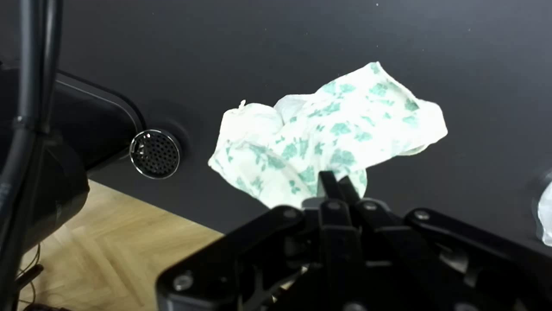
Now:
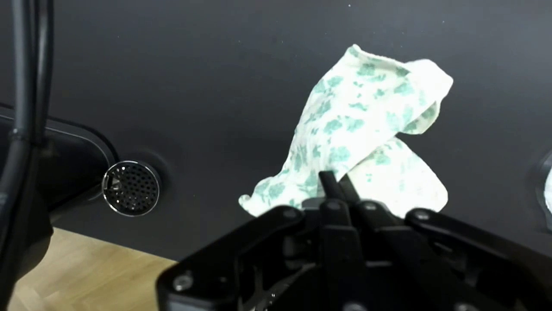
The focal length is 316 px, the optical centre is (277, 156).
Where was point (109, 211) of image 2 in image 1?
[135, 172]
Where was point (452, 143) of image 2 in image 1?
[457, 147]
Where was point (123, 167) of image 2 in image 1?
[149, 135]
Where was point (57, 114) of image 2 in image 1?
[93, 79]
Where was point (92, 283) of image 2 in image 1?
[113, 223]
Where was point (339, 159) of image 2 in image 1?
moved
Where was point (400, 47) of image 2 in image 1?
[421, 50]
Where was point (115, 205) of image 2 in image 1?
[140, 167]
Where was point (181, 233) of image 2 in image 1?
[196, 198]
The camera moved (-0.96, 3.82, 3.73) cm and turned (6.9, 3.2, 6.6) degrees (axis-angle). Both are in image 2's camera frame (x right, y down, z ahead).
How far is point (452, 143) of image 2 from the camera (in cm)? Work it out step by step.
Match in image 1: (457, 147)
Lens distortion: small
Without the rotation = (457, 147) rotated by (-6.9, -3.2, -6.6) degrees = (434, 166)
Shift in y = 166 - 143 = 23 px
Pixels from centre = 166 - 156 = 10 px
Depth = (focal length × move down - pixels from centre × move ahead) / shift = (316 × 3.82 - 10 × 3.73) / 23 = (1207.12 - 37.3) / 23 = 1169.82 / 23 = 50.9 cm
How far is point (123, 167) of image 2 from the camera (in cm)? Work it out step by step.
Match in image 1: (149, 135)
Lens distortion: small
Without the rotation = (149, 135) rotated by (-6.9, -3.2, -6.6) degrees = (128, 189)
Shift in y = 189 - 167 = 22 px
Pixels from centre = 189 - 156 = 33 px
Depth = (focal length × move down - pixels from centre × move ahead) / shift = (316 × 3.82 - 33 × 3.73) / 22 = (1207.12 - 123.09) / 22 = 1084.03 / 22 = 49.3 cm
